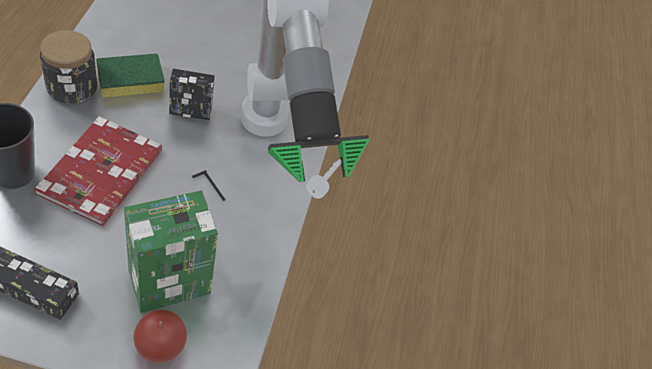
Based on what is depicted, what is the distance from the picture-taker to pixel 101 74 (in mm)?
1201

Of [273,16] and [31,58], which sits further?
[31,58]

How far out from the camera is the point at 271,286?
1.057 m

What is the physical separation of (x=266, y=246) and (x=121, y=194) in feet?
0.772

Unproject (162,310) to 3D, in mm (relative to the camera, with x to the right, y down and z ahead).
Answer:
(-217, 168, 943)

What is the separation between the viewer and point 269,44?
1.099 m

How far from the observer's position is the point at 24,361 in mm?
926

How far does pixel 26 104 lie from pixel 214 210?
0.366 metres

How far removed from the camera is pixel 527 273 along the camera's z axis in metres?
2.185

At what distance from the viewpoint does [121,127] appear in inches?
45.76

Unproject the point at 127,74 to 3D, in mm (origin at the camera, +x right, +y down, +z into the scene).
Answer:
(-339, -187, 1211)

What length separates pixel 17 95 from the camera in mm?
2223

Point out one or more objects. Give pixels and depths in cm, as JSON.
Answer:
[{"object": "sponge", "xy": [130, 74], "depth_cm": 121.2}, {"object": "hex key", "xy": [211, 181], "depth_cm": 114.2}]

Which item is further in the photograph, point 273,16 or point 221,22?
point 221,22

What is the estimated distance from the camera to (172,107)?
3.936ft

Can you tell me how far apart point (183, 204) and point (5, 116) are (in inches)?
13.27

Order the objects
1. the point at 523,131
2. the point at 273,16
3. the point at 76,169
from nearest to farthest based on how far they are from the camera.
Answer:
1. the point at 273,16
2. the point at 76,169
3. the point at 523,131

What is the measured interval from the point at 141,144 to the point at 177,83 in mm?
115
